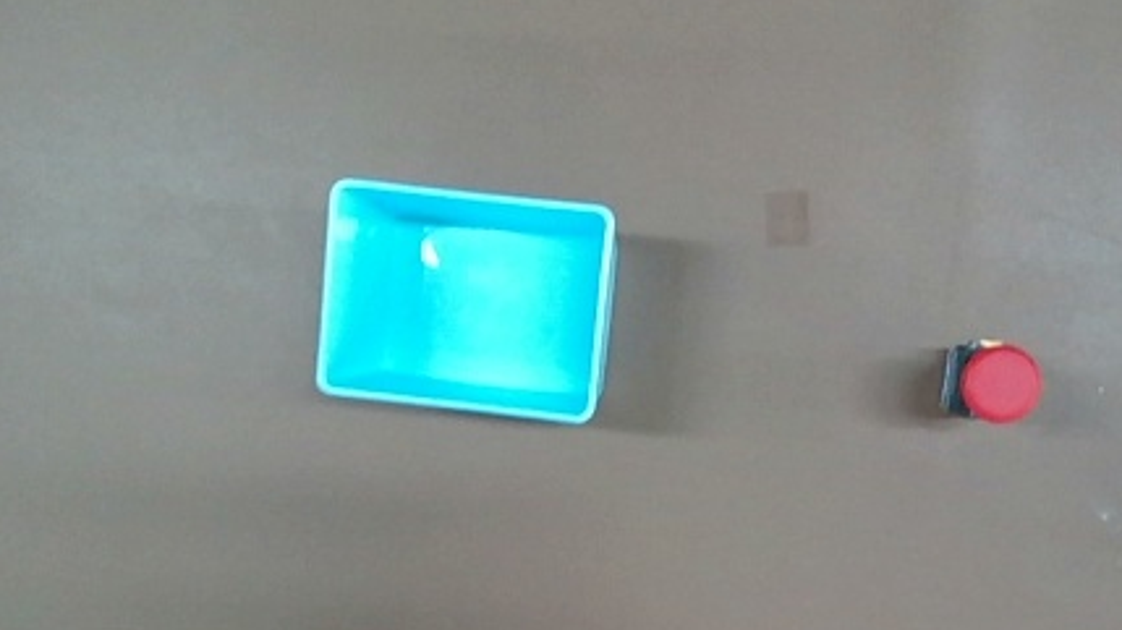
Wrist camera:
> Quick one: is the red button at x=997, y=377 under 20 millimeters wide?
no
